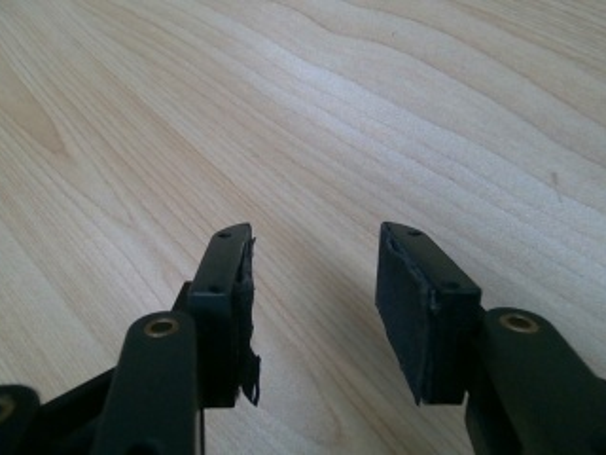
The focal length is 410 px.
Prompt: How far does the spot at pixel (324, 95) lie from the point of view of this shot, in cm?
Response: 15.4 cm

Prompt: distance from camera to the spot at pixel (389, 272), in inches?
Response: 3.6 in

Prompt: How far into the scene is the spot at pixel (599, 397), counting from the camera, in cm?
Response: 5.5 cm

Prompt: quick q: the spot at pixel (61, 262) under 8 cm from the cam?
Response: no

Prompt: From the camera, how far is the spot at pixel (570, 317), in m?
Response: 0.120 m

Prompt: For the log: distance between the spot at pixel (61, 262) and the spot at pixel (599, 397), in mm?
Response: 166 mm

